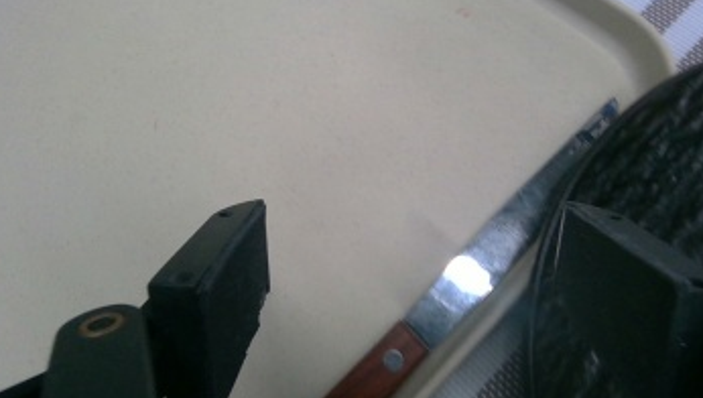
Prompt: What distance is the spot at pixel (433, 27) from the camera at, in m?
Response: 0.172 m

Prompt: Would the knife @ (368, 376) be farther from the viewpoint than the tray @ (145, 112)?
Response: nope

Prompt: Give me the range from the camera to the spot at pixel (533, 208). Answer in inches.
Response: 5.6 in

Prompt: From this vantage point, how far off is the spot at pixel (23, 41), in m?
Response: 0.194 m

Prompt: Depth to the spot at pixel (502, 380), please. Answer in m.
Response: 0.133 m

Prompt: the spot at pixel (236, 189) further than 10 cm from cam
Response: yep

